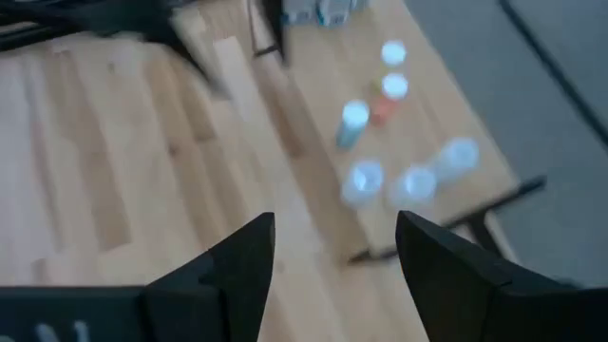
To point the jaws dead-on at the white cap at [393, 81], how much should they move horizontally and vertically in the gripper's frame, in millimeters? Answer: To line the gripper up with the white cap at [393, 81] in its own frame, it should move 79 millimeters to the right and 32 millimeters up.
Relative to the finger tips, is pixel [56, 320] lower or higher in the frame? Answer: Pixel [56, 320] is lower in the frame.
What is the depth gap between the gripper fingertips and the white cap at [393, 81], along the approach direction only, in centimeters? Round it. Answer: The approach depth from the fingertips to the white cap at [393, 81] is about 24 centimeters.
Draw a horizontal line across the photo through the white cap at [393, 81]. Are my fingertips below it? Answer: Yes.
